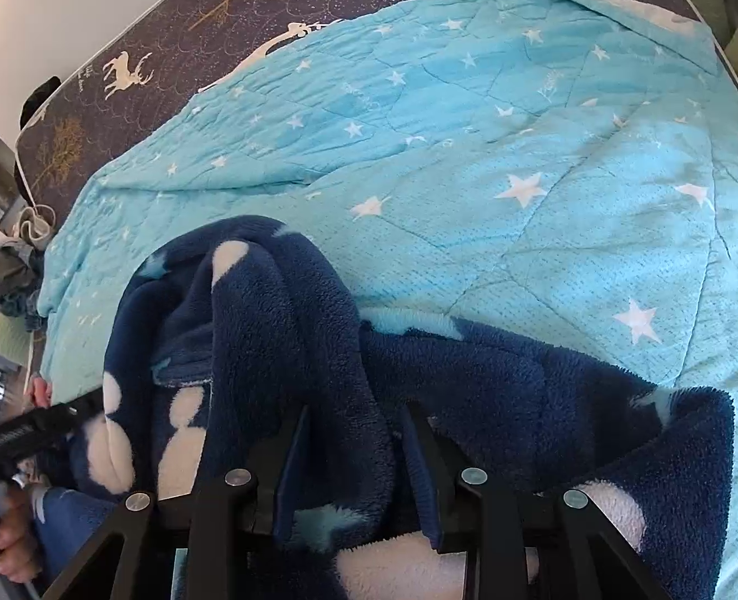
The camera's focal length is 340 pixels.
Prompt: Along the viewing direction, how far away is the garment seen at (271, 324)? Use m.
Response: Somewhere near 0.116 m.

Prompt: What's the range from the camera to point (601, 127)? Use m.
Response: Roughly 0.196 m.

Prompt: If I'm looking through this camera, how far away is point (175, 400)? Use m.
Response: About 0.156 m from the camera.

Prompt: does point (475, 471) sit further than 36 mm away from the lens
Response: yes

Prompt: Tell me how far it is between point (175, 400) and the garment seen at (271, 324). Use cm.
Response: The distance is about 9.0 cm.

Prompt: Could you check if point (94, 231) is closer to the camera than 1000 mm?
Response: yes

